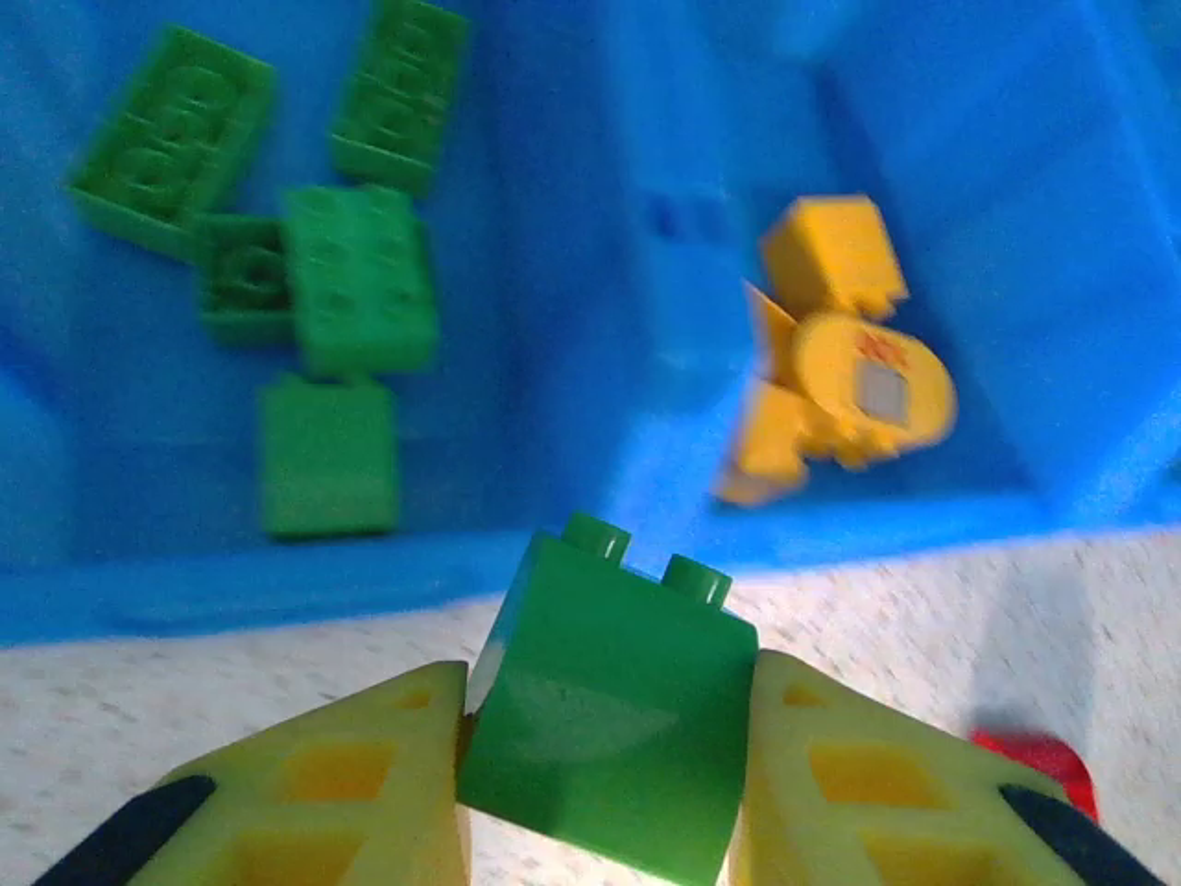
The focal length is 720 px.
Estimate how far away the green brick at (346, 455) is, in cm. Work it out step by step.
Physical size: about 3.2 cm
Edges: (263, 457), (396, 454)
Size in pixels = sqrt((396 - 263)^2 + (457 - 454)^2) = 133 px
Distance = focal length * physical size / size in pixels = 720 * 3.2 / 133 = 17.3 cm
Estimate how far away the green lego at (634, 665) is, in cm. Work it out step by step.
Physical size: about 3.6 cm
Edges: (570, 841), (675, 558)
Size in pixels = sqrt((675 - 570)^2 + (841 - 558)^2) = 302 px
Distance = focal length * physical size / size in pixels = 720 * 3.6 / 302 = 8.6 cm
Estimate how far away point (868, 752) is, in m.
0.07
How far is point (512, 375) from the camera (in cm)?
23.7
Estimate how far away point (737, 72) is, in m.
0.30
